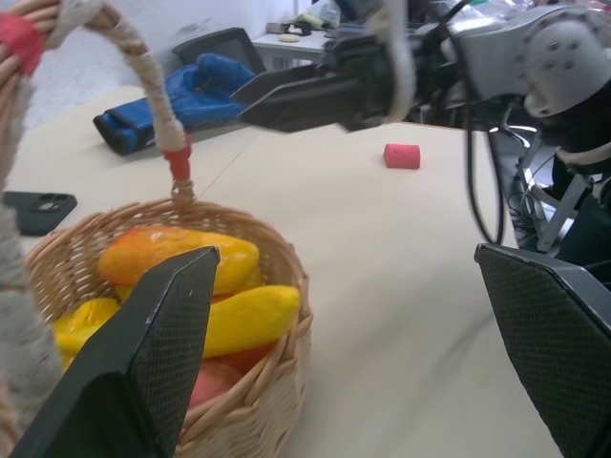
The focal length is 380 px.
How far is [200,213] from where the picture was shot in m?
0.312

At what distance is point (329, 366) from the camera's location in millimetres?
289

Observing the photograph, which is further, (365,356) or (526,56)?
(365,356)

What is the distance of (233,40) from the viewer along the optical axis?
40.19 inches

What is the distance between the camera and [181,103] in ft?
2.109

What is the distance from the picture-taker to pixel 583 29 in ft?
0.709

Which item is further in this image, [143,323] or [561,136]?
[561,136]

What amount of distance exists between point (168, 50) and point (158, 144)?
738 millimetres

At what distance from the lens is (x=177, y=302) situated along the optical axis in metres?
0.072

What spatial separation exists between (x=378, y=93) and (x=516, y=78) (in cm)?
9.5

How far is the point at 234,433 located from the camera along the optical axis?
0.176 metres

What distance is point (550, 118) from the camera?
251 mm

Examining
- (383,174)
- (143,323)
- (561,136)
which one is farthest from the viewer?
(383,174)

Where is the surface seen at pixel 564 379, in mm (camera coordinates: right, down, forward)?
(47, 27, 67)

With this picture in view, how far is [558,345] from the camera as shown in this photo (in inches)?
2.71

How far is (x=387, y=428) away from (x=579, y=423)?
0.707ft

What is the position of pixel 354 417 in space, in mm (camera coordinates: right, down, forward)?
(34, 129, 259)

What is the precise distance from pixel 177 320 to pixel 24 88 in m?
0.090

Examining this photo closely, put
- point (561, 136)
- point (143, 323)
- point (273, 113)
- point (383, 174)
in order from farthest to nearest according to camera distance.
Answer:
point (383, 174) > point (561, 136) > point (273, 113) > point (143, 323)

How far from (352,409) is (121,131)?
1.670 ft

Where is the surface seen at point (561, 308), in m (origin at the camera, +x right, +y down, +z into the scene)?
(0.046, 0.014, 0.068)

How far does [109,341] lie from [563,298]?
78mm
